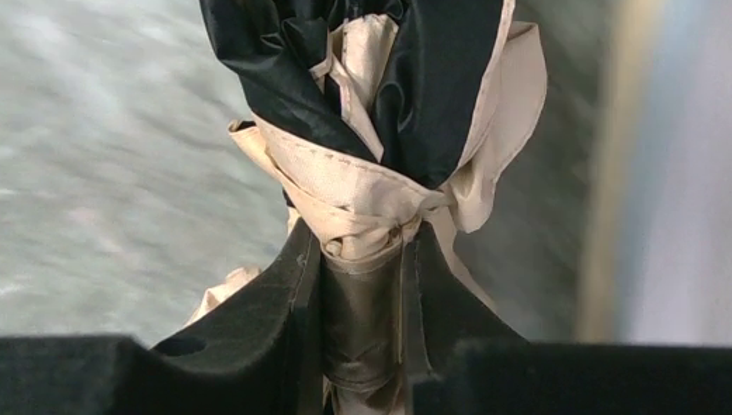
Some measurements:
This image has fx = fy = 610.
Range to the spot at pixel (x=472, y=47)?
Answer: 0.105m.
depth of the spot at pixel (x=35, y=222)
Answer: 0.238m.
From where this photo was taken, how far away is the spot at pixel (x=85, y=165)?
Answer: 0.226m.
